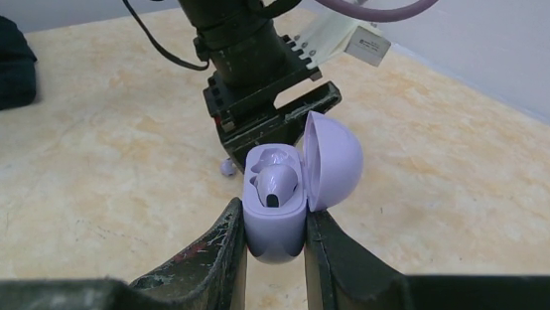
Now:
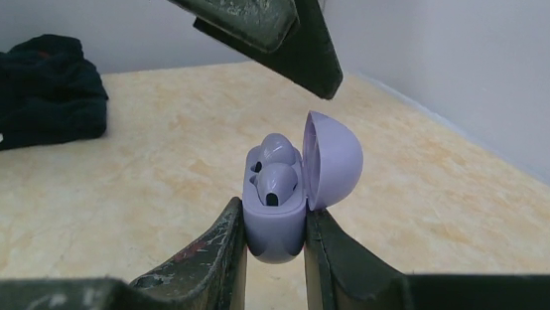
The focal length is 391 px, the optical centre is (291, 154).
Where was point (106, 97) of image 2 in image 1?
[34, 58]
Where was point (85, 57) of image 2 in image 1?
[1, 13]
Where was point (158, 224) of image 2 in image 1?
[106, 191]
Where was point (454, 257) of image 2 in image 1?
[422, 190]
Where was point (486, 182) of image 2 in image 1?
[451, 110]
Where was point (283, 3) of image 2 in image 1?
moved
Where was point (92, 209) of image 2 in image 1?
[29, 183]
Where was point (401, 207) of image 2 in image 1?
[366, 144]
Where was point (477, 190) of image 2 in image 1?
[441, 119]
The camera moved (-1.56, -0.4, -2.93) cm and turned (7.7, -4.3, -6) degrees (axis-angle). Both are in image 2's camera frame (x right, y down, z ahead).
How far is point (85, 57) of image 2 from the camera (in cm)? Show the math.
In image 1: (1, 13)
Lens distortion: small
Corrected for the turn = (1, 13) rotated by (-7.7, 4.3, 6) degrees = (67, 50)
Shift in x = 67 - 85 = -18 px
Pixels from centre = 67 - 291 = -224 px
Depth = (focal length * move right - pixels from centre * move ahead) / shift = (391 * (-1.56) - (-224) * (-2.93)) / (-18) = (-609.96 - 656.32) / (-18) = -1266.28 / (-18) = 70.3 cm
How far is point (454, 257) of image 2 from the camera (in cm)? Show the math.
In image 1: (422, 190)
Lens distortion: small
Corrected for the turn = (422, 190) rotated by (-7.7, 4.3, 6) degrees = (452, 262)
Shift in y = 262 - 257 = 5 px, too small to triangulate
Depth by eye ≈ 42.6 cm
